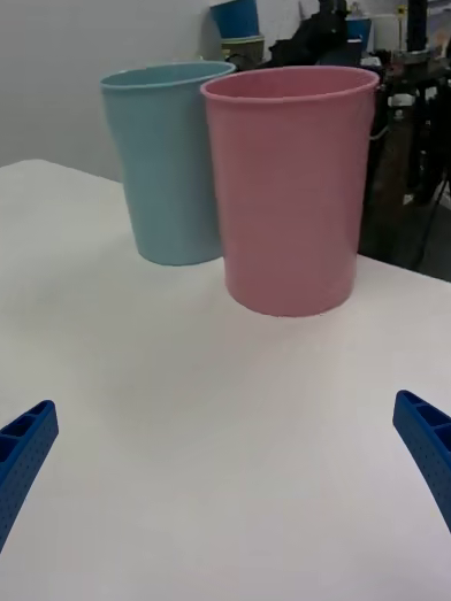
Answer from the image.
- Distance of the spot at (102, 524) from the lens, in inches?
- It's about 12.2 in away.
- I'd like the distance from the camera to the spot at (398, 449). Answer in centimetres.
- It's roughly 33.8 cm from the lens.
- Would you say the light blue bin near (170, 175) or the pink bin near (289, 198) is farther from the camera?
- That's the light blue bin.
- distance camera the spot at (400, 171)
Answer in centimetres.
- Depth: 82.1 cm.
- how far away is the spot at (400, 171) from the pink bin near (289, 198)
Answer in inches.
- 20.5 in
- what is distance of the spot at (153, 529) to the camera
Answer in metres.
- The camera is 0.305 m from the spot at (153, 529).
